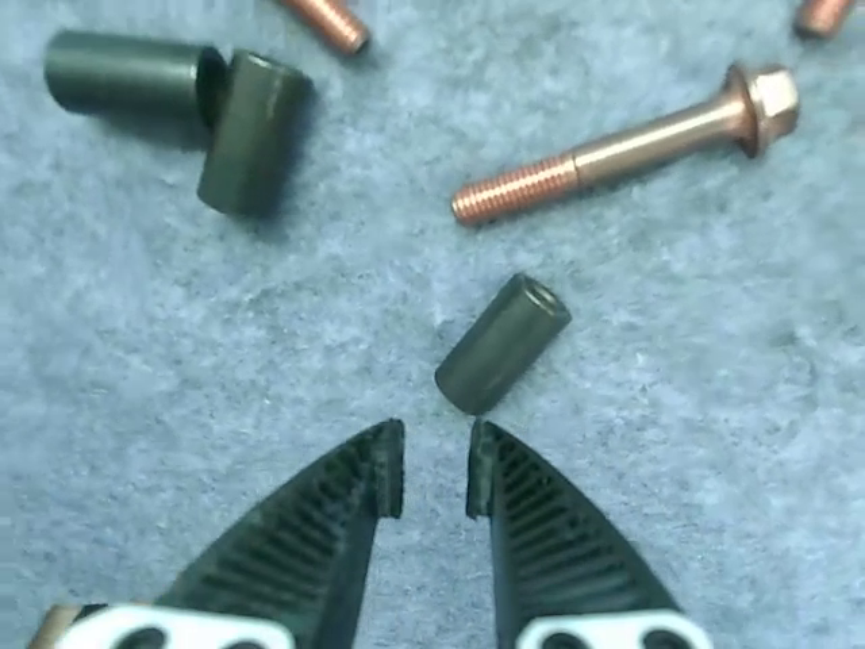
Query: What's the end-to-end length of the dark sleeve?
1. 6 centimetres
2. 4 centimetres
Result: 2.
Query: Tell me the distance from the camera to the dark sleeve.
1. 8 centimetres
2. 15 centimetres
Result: 2.
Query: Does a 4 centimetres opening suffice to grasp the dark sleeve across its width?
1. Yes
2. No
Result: 1.
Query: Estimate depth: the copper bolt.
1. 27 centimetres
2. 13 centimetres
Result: 2.
